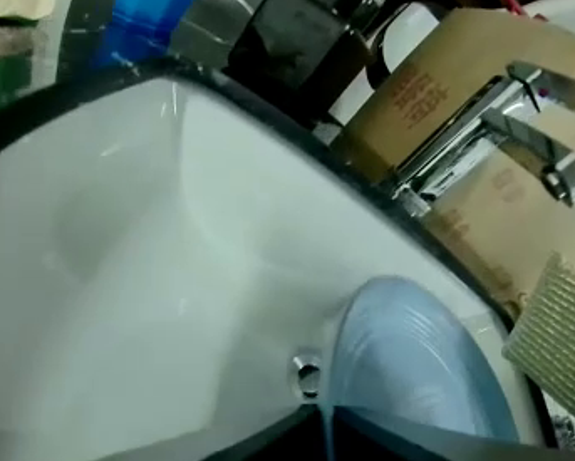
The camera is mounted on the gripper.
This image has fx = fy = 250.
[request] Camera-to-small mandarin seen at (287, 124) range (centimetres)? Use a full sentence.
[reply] I don't see any small mandarin in this image.
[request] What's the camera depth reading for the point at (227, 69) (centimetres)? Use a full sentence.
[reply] The camera is separated from the point at (227, 69) by 17.0 centimeters.
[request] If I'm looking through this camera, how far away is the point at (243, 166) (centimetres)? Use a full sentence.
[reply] In camera coordinates, the point at (243, 166) has a depth of 19.3 centimeters.
